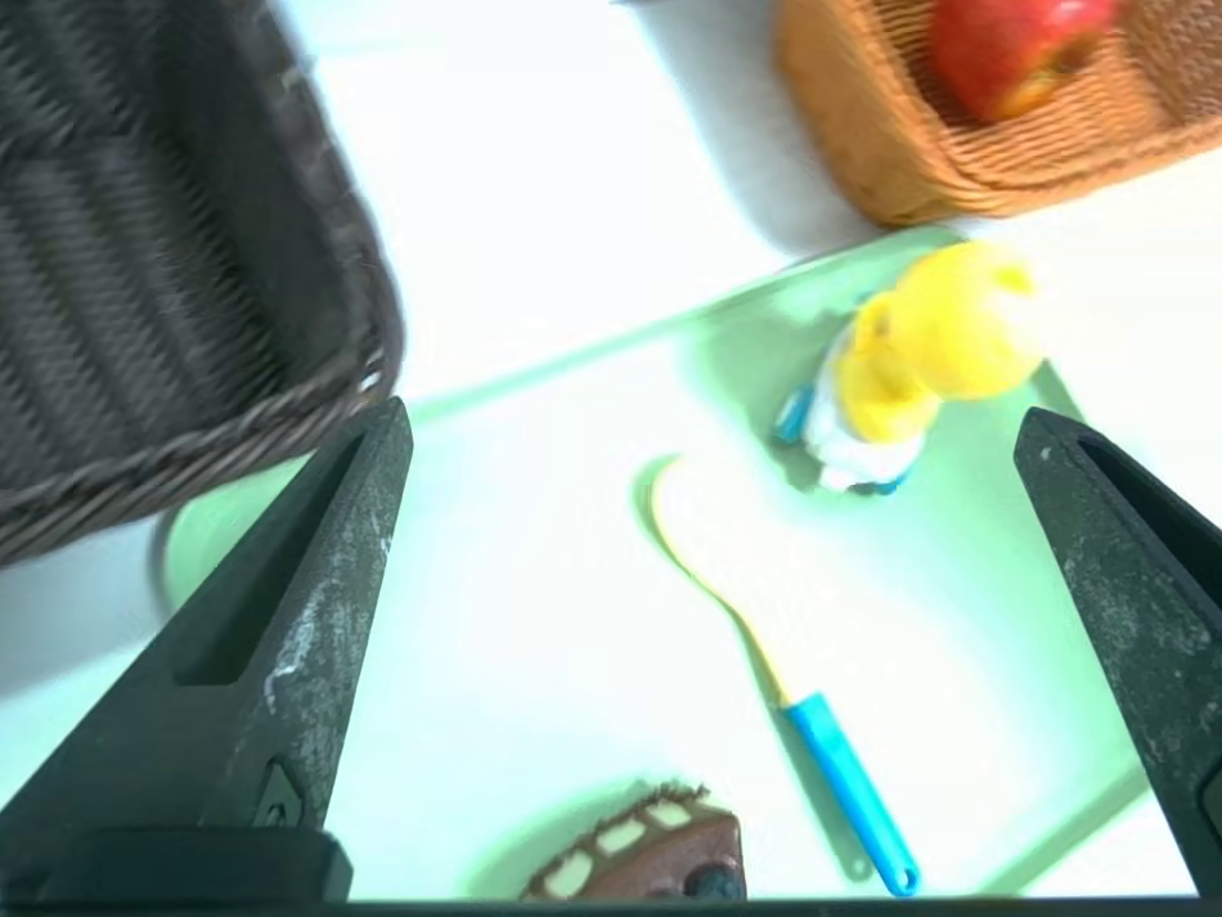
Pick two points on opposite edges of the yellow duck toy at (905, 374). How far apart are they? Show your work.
Physical span ≈ 10.6 cm
Edges: (811, 454), (1027, 271)
Span in pixels = sqrt((1027 - 811)^2 + (454 - 271)^2) = 283 px
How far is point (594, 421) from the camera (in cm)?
34.1
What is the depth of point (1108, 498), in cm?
9.8
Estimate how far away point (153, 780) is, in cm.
6.5
